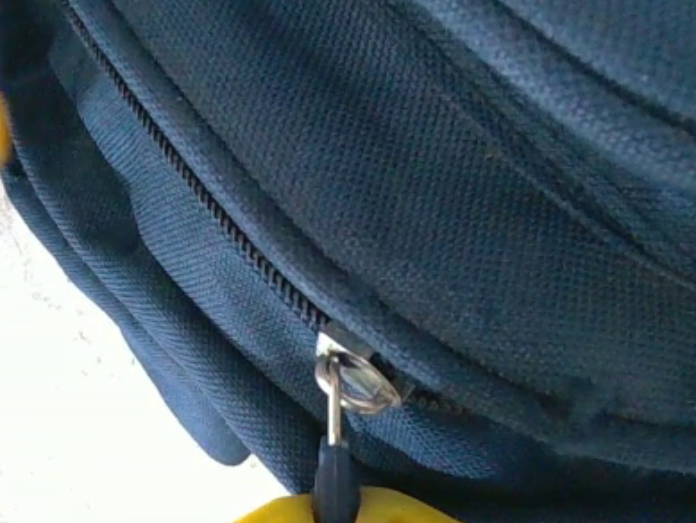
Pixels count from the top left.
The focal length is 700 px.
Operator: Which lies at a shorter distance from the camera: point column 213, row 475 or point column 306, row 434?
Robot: That's point column 306, row 434.
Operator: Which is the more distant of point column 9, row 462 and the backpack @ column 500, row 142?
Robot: It's point column 9, row 462.
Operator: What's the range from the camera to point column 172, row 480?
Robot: 22.7 cm.
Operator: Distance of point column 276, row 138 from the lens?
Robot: The depth is 9.0 cm.
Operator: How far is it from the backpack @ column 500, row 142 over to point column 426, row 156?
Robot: roughly 0.9 cm
